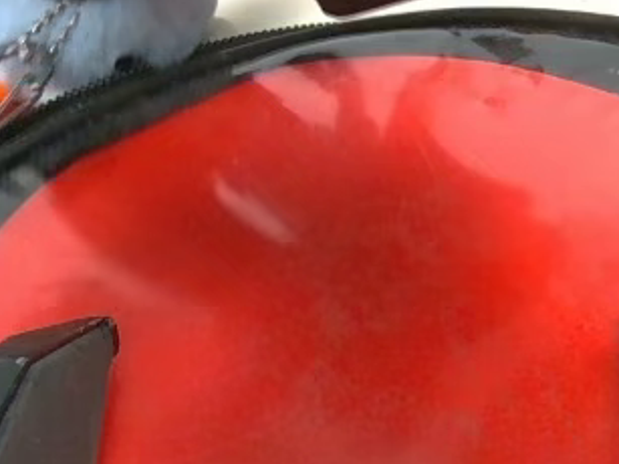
The depth of the table tennis paddle at (355,398) is 10.4 centimeters.
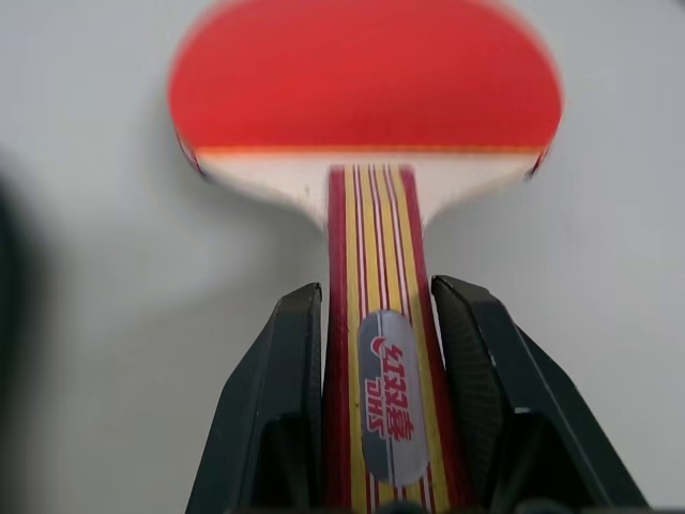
The depth of the spot at (534,96) is 13.9 centimeters.
